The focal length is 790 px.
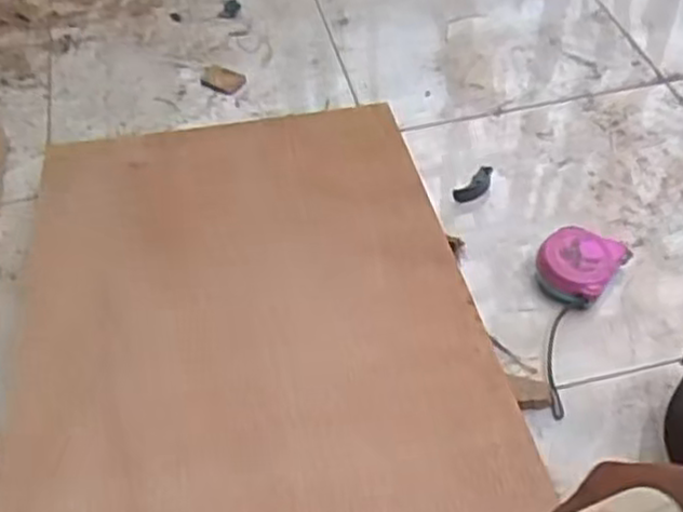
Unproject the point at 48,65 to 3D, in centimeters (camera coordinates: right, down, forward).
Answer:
(-41.4, -26.9, 111.1)

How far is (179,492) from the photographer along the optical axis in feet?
1.83

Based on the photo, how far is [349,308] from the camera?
27.93 inches

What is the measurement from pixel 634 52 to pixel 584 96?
11.8 centimetres

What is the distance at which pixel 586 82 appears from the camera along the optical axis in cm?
105.1

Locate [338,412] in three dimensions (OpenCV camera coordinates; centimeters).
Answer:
(-0.2, 12.4, 62.3)

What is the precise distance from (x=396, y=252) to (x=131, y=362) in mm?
266

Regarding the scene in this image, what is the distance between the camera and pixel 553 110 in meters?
1.01

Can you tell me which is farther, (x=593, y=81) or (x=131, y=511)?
(x=593, y=81)

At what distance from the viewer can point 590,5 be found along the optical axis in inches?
45.90

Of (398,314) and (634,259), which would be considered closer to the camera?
(398,314)

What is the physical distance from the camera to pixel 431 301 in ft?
2.32

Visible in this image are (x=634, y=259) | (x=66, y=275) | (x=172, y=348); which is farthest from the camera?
(x=634, y=259)

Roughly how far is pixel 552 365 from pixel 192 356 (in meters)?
0.34

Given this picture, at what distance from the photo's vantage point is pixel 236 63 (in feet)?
3.59

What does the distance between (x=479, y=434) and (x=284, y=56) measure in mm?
683

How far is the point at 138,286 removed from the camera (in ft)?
2.36

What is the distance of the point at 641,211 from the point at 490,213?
6.65 inches

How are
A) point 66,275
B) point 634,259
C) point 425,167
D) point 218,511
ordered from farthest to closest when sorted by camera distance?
point 425,167
point 634,259
point 66,275
point 218,511

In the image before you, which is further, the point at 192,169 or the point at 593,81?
the point at 593,81

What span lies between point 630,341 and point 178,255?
0.45 meters

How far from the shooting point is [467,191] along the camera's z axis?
91.1 centimetres

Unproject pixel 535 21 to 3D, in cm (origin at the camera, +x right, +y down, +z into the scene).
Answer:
(28.0, -33.9, 114.8)
